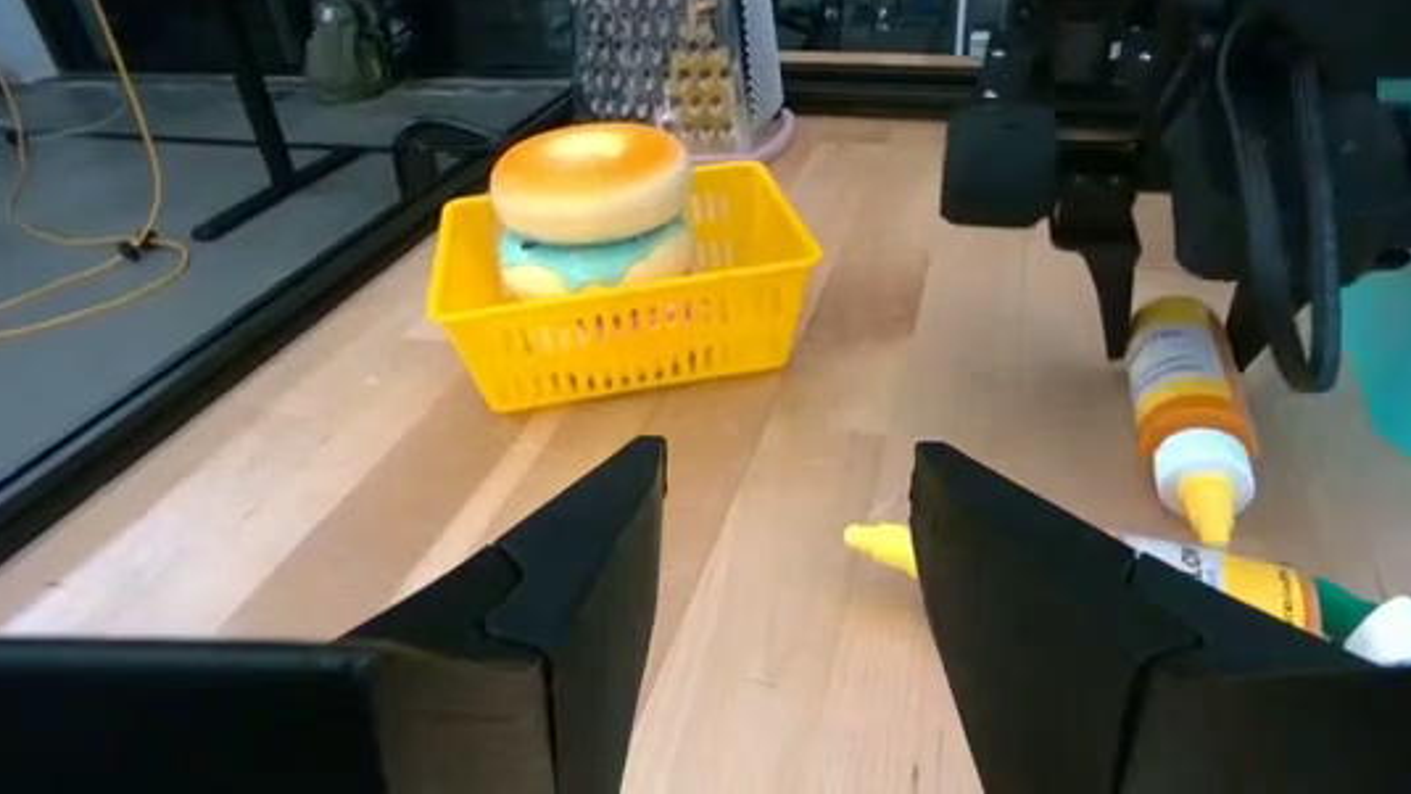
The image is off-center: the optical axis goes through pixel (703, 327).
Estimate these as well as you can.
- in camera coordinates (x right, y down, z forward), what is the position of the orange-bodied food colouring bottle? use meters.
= (0.159, 0.016, 0.280)
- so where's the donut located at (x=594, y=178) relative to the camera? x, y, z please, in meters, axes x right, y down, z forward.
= (-0.042, -0.058, 0.329)
